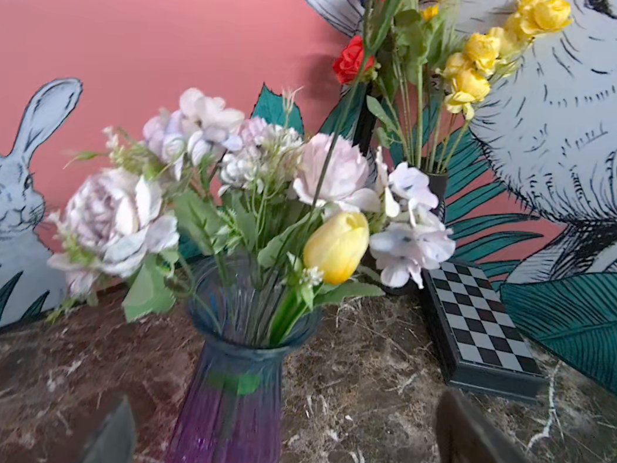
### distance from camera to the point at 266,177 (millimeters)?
276 millimeters.

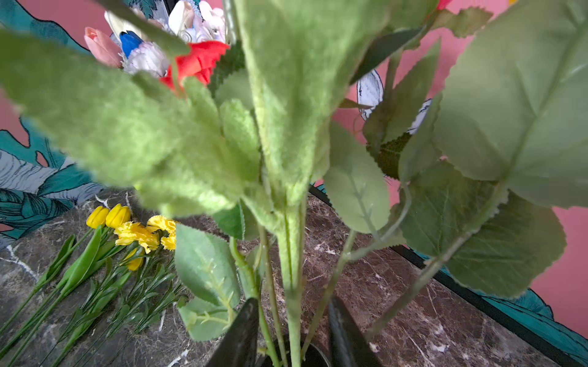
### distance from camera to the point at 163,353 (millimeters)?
326 millimeters.

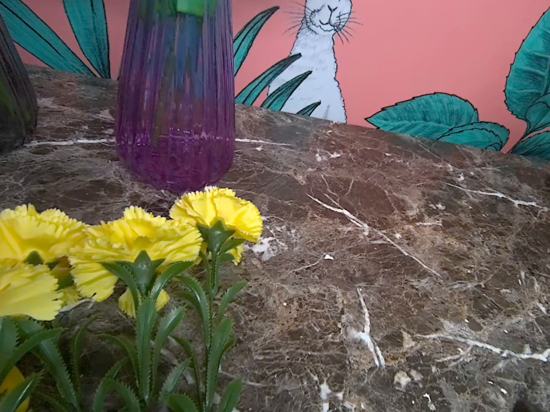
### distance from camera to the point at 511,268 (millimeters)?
383 millimeters.

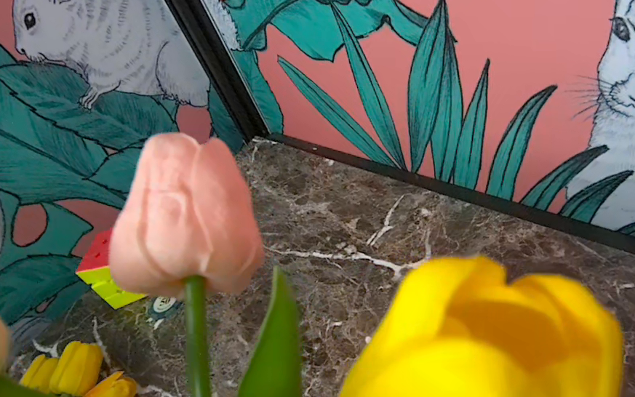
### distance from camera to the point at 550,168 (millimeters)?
430 millimeters.

